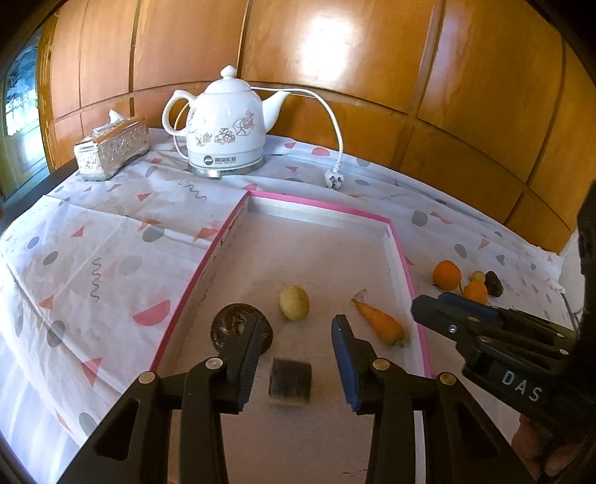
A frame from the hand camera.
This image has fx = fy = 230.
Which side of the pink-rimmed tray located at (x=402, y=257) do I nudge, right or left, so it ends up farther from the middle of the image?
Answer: left
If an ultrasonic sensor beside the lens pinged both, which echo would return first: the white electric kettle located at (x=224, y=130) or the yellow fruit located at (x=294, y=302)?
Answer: the yellow fruit
